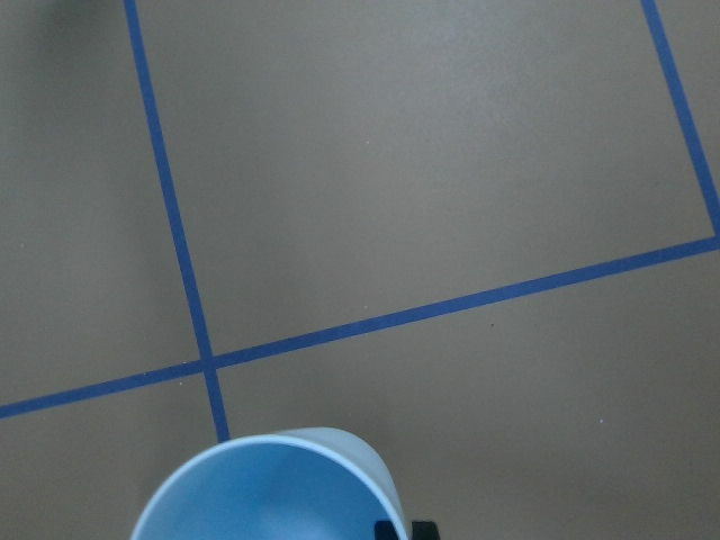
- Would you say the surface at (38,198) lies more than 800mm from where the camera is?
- No
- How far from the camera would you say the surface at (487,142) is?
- 391mm
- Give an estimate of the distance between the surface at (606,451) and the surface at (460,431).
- 103mm
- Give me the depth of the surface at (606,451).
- 366mm
